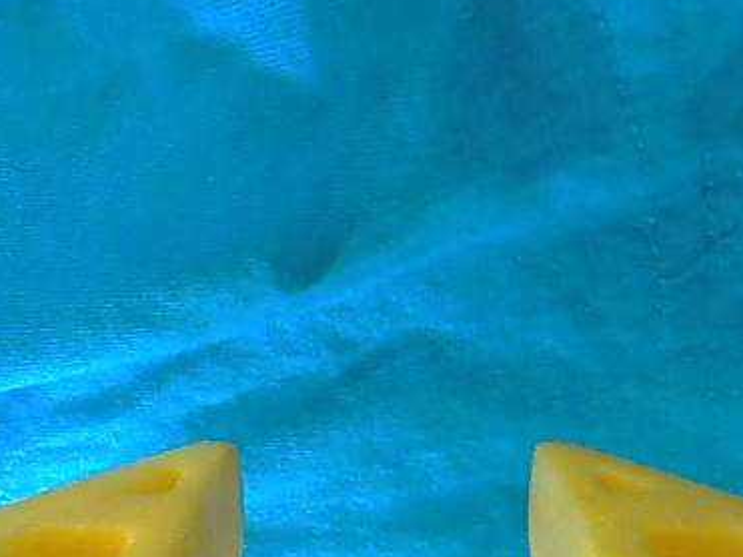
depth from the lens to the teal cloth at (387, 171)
10.0 centimeters.
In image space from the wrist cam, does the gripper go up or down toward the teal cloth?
Up.
